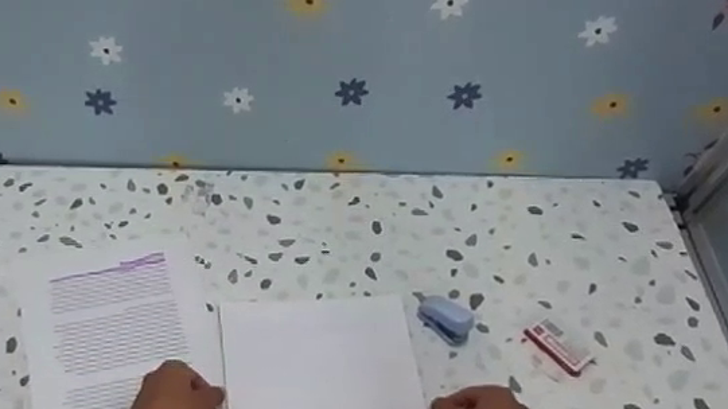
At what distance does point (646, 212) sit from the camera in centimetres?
101.9

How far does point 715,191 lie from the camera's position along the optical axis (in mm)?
1058

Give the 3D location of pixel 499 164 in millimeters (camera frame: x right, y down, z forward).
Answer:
(165, -46, 1002)

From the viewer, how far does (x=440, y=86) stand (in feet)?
2.926

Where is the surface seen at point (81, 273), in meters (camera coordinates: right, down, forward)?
(-0.325, 0.076, 0.780)

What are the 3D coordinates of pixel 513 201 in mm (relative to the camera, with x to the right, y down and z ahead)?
(183, 1, 991)

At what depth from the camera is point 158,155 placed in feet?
2.955

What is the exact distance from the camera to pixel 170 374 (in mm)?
647

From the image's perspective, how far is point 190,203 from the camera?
0.882 metres

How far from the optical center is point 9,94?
0.798 metres

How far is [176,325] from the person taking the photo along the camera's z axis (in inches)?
30.17

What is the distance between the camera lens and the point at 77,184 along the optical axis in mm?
867
